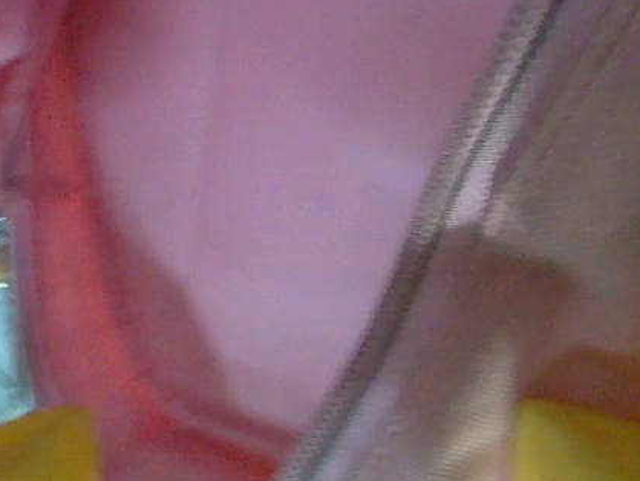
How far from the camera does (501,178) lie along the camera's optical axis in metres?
0.098

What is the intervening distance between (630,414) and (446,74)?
0.065 m

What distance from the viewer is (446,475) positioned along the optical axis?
0.365 ft

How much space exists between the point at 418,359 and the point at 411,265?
0.056 feet

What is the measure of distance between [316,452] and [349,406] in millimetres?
13

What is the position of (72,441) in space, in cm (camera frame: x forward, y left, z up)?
(8.6, 3.6, -2.9)

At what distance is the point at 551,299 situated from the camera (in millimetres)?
101

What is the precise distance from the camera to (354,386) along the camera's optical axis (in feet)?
0.376

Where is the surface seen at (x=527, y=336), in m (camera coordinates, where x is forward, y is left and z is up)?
(0.104, -0.035, -0.016)

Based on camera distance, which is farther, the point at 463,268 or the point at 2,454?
the point at 463,268

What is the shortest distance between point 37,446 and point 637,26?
0.328 ft

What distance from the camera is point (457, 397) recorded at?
0.360 feet

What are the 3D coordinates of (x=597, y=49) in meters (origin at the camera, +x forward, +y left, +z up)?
(0.089, -0.041, 0.028)

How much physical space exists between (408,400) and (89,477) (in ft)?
0.183

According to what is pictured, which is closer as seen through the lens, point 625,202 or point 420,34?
point 625,202

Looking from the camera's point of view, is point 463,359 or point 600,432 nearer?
point 600,432

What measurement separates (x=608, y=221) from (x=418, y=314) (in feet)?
0.112

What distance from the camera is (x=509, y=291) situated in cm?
10.3

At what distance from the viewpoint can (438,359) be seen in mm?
109

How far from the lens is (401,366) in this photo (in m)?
0.111

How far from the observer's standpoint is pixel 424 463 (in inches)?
4.43
